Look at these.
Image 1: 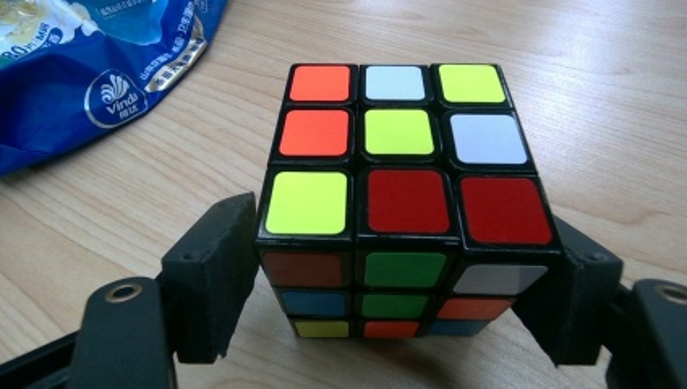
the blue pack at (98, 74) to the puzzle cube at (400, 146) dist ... 0.149 metres
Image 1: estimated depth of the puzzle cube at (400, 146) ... 0.067 metres
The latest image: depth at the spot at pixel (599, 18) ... 0.222 metres
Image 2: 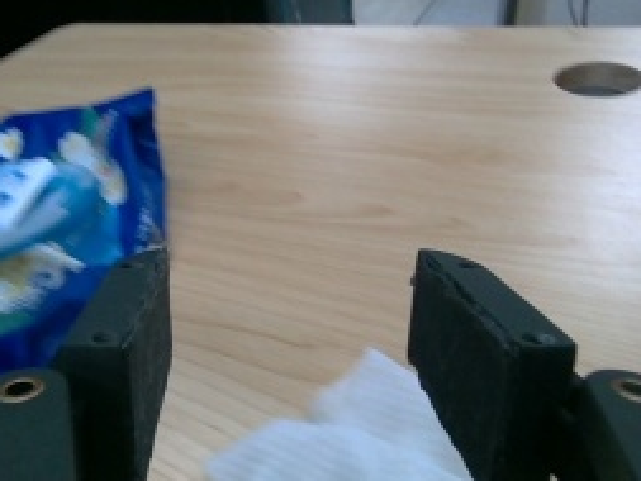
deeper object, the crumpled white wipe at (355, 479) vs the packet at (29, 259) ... The packet
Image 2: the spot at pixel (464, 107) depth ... 0.365 metres
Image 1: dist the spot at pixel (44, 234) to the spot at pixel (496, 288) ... 0.153 metres
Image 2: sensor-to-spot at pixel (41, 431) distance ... 0.054 metres
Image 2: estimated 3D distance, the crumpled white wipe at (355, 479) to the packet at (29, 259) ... 0.163 metres
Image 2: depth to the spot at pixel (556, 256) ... 0.255 metres
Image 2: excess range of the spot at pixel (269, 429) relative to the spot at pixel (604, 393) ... 0.130 metres
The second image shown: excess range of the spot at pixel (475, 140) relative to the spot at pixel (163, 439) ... 0.137 metres
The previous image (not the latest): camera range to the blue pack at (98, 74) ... 0.150 metres
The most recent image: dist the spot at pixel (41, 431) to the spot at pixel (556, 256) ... 0.240 metres
